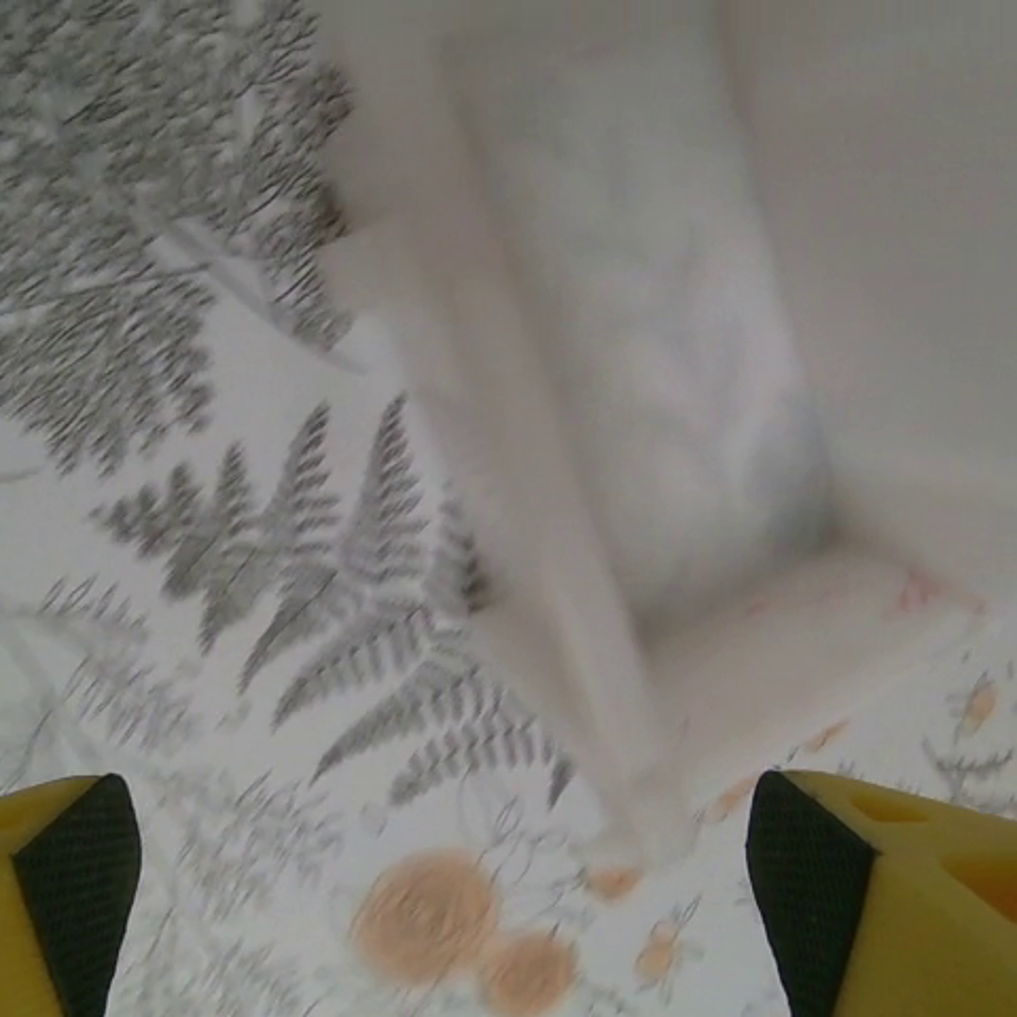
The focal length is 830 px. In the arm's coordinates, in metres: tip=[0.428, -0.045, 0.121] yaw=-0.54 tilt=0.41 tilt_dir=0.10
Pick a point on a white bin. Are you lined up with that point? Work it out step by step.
White bin: pixel (916, 136)
Spot straight below the gripper: (288, 574)
Error right in the picture ≈ 0.118 m
Error up in the picture ≈ 0.089 m
Picture right, in the arm's axes = (cos(yaw), sin(yaw)) = (cos(-0.54), sin(-0.54)) = (0.858, -0.514)
Picture up, in the arm's axes = (-sin(yaw), cos(yaw)) = (0.514, 0.858)
Move = error right × picture right + error up × picture up = 0.118 × (0.858, -0.514) + 0.089 × (0.514, 0.858) = (0.147, 0.016) m
New position = tip + move = (0.428, -0.045) + (0.147, 0.016) = (0.575, -0.029) m
Length of the move = √(0.147² + 0.016²) = 0.148 m
Lined up (within 0.02 m)? 0.148 ≥ 0.02, so no
